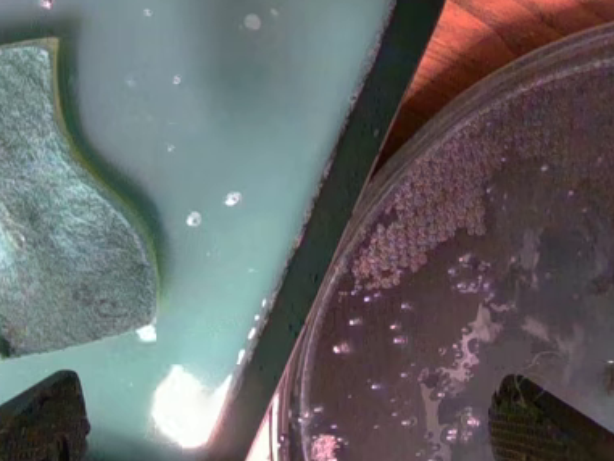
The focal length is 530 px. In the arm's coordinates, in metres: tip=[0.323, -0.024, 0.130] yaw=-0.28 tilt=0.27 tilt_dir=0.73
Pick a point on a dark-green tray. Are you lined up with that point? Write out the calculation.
Dark-green tray: at (252, 118)
Spot straight below the gripper: (241, 223)
Gap right in the image ≈ 0.005 m
Gap up in the image ≈ 0.044 m
Image right, in the arm's axes = (cos(yaw), sin(yaw)) = (cos(-0.28), sin(-0.28)) = (0.961, -0.276)
Image up, in the arm's axes = (-sin(yaw), cos(yaw)) = (0.276, 0.961)
Move = gap right × image right + gap up × image up = 0.005 × (0.961, -0.276) + 0.044 × (0.276, 0.961) = (0.017, 0.041) m
Target = tip + move = (0.323, -0.024) + (0.017, 0.041) = (0.340, 0.017) m
Length of the move = √(0.017² + 0.041²) = 0.044 m
Lined up (within 0.02 m)? 0.044 ≥ 0.02, so no
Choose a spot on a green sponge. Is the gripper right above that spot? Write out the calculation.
Green sponge: at (12, 191)
Spot straight below the gripper: (241, 223)
Gap right in the image ≈ -0.085 m
Gap up in the image ≈ 0.019 m
Image right, in the arm's axes = (cos(yaw), sin(yaw)) = (cos(-0.28), sin(-0.28)) = (0.961, -0.276)
Image up, in the arm's axes = (-sin(yaw), cos(yaw)) = (0.276, 0.961)
Move = gap right × image right + gap up × image up = -0.085 × (0.961, -0.276) + 0.019 × (0.276, 0.961) = (-0.076, 0.042) m
Target = tip + move = (0.323, -0.024) + (-0.076, 0.042) = (0.247, 0.018) m
Length of the move = √((-0.076)² + 0.042²) = 0.087 m
Lined up (within 0.02 m)? 0.087 ≥ 0.02, so no
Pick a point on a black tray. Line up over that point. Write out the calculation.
Black tray: at (543, 249)
Spot straight below the gripper: (241, 223)
Gap right in the image ≈ 0.141 m
Gap up in the image ≈ -0.015 m
Image right, in the arm's axes = (cos(yaw), sin(yaw)) = (cos(-0.28), sin(-0.28)) = (0.961, -0.276)
Image up, in the arm's axes = (-sin(yaw), cos(yaw)) = (0.276, 0.961)
Move = gap right × image right + gap up × image up = 0.141 × (0.961, -0.276) + (-0.015) × (0.276, 0.961) = (0.131, -0.053) m
Target = tip + move = (0.323, -0.024) + (0.131, -0.053) = (0.454, -0.077) m
Length of the move = √(0.131² + (-0.053)²) = 0.141 m
Lined up to begin with (within 0.02 m)? 0.141 ≥ 0.02, so no
